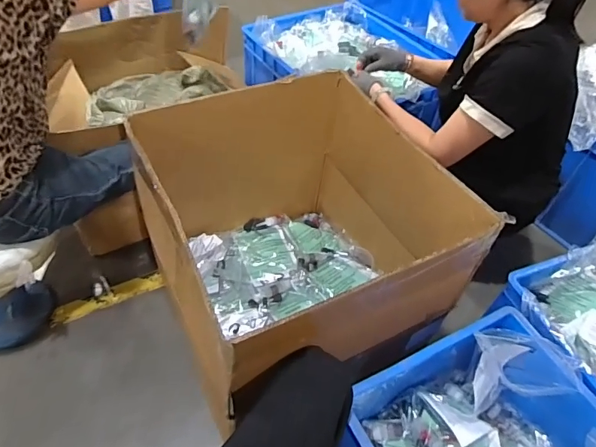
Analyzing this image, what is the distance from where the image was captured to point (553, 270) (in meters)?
1.025

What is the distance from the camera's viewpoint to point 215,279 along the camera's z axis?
119.3 centimetres

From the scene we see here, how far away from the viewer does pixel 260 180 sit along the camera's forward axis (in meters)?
1.248

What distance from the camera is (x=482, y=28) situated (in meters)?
1.004

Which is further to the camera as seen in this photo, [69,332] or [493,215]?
[69,332]

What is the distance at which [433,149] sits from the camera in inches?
39.29

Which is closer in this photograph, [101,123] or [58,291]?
[101,123]

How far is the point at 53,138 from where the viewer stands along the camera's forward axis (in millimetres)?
995

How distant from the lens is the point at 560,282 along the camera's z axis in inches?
40.50

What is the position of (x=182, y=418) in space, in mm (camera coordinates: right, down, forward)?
(-268, 452, 1052)

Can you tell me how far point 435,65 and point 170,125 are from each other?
704 millimetres

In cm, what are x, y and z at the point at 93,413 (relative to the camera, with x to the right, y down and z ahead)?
(-48.3, 44.8, 107.5)

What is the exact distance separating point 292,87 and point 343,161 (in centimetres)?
24.5

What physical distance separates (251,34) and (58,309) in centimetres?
102.5

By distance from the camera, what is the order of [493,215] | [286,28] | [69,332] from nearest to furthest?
[493,215] < [69,332] < [286,28]

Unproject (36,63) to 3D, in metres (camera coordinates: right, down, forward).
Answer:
(-0.470, -0.289, 0.803)

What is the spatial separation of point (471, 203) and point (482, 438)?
0.462 meters

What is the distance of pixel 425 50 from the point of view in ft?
4.998

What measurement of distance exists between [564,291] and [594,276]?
0.078 metres

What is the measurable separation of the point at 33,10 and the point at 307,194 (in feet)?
2.759

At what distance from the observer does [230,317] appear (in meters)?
1.090

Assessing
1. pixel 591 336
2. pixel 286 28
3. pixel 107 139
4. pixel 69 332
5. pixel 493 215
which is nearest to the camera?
pixel 493 215

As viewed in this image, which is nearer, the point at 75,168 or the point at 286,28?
the point at 75,168
